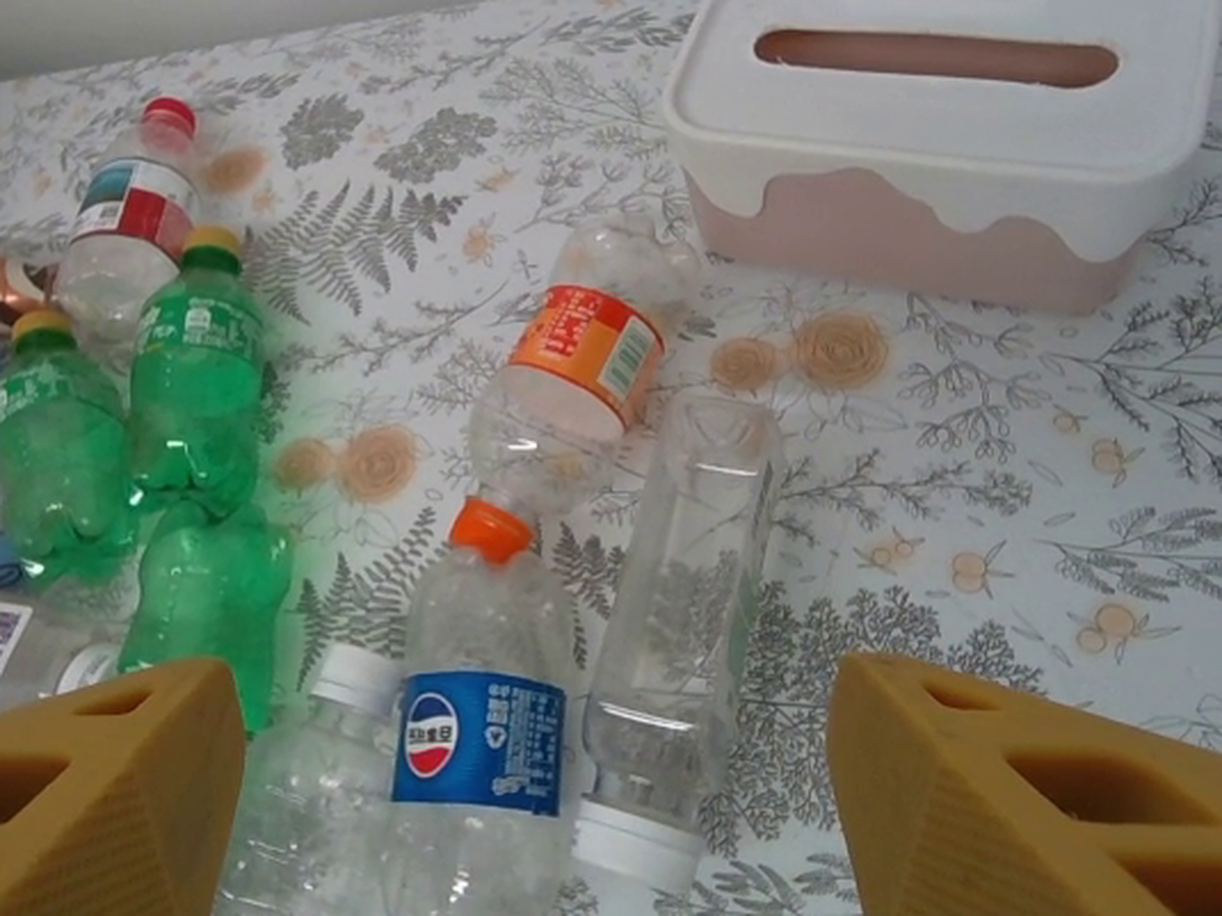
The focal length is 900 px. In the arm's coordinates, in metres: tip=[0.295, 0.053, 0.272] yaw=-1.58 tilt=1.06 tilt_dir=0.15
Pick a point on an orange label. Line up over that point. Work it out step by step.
Orange label: at (585, 339)
Spot straight below the gripper: (753, 875)
Error right in the image: about -0.035 m
Error up in the image: about 0.185 m
Image right, in the arm's axes = (cos(yaw), sin(yaw)) = (cos(-1.58), sin(-1.58)) = (-0.009, -1.000)
Image up, in the arm's axes = (-sin(yaw), cos(yaw)) = (1.000, -0.009)
Move = error right * image right + error up * image up = -0.035 * (-0.009, -1.000) + 0.185 * (1.000, -0.009) = (0.185, 0.033) m
New position = tip + move = (0.295, 0.053) + (0.185, 0.033) = (0.480, 0.086) m
Distance to move = sqrt(0.185^2 + 0.033^2) = 0.188 m
Lined up to begin with (within 0.02 m)? 0.188 >= 0.02, so no
